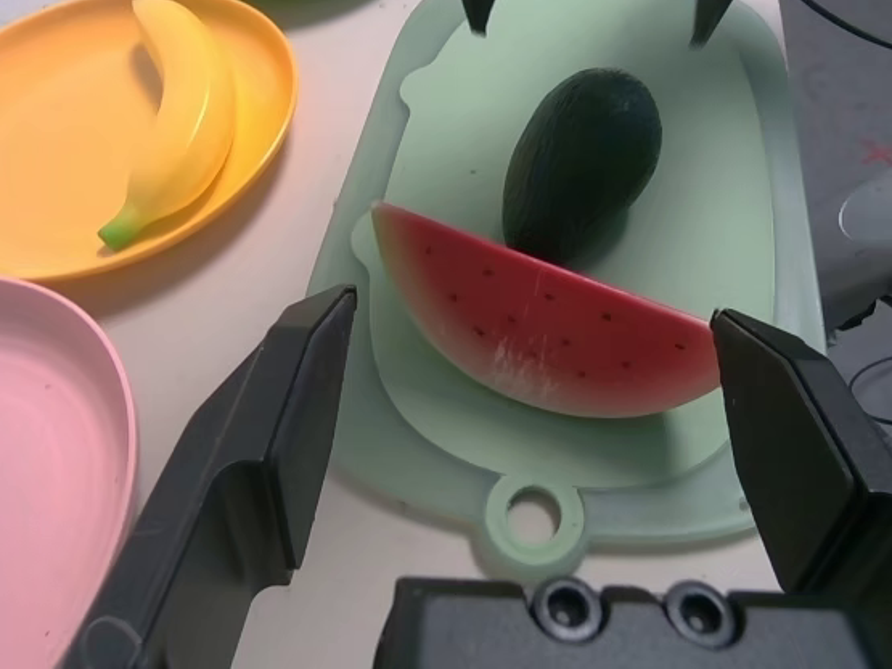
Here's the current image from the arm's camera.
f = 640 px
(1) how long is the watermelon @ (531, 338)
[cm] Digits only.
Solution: 11.0
